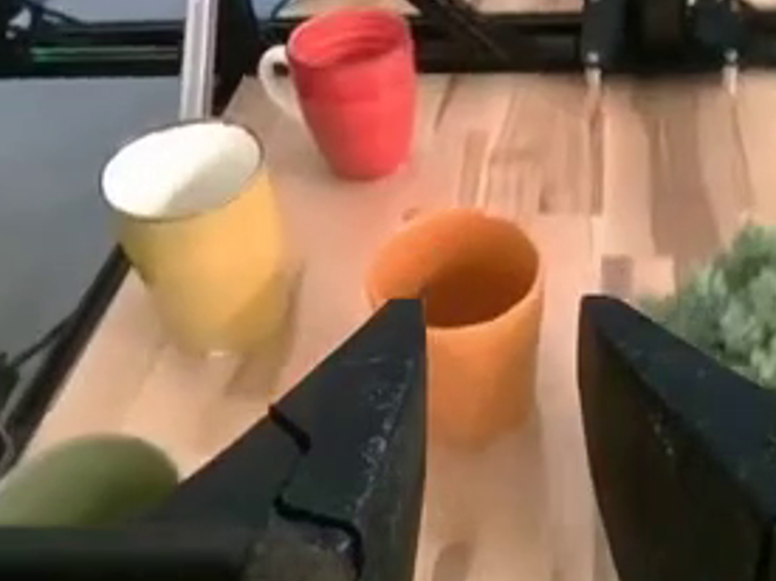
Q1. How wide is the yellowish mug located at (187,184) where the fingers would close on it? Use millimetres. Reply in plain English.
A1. Something like 84 mm.

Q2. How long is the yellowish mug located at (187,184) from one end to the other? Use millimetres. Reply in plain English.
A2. Maybe 137 mm.

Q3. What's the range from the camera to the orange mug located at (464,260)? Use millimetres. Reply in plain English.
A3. It's 490 mm away.

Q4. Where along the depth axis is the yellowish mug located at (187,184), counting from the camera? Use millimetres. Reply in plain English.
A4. 537 mm.

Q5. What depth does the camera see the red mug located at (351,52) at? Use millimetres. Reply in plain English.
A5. It's about 649 mm away.

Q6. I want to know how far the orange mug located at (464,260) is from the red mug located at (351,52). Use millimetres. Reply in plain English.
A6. 219 mm or so.

